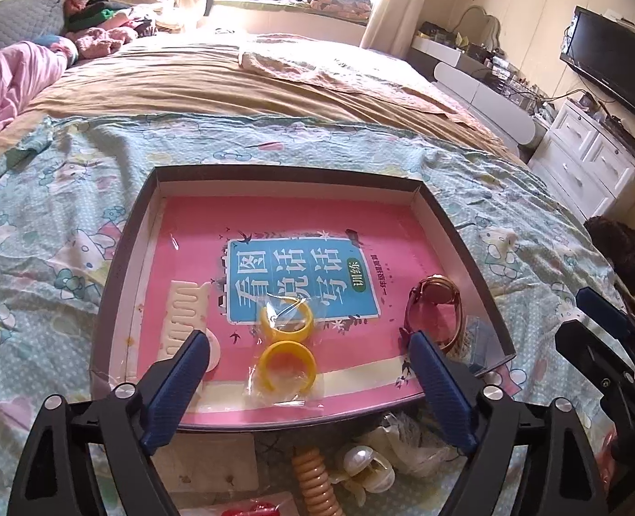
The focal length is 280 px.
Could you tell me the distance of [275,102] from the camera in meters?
0.468

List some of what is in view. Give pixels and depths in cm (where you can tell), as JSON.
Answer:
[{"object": "box", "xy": [290, 171], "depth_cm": 27.9}, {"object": "bed", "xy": [56, 226]}]

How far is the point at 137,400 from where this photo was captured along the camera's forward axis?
6.1 cm

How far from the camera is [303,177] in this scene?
28.7 centimetres

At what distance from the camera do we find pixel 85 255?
0.605 ft

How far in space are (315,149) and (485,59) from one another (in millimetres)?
2297

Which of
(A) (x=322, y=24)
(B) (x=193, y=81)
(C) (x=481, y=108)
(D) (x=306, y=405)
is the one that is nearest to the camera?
(D) (x=306, y=405)

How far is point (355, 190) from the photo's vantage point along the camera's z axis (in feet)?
1.019

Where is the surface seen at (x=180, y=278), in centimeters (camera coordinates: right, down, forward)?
(-11.0, 1.6, 20.8)

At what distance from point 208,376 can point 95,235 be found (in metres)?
0.178

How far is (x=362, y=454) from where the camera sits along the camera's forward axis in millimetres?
127

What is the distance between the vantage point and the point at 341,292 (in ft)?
0.767

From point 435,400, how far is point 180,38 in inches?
64.99

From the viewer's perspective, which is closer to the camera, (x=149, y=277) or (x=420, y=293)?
(x=149, y=277)

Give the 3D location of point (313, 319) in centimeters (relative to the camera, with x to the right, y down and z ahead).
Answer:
(-0.3, 4.7, 21.1)

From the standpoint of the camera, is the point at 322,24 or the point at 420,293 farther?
the point at 322,24

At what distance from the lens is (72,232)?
20.1 cm

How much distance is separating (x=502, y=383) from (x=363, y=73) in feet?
3.157
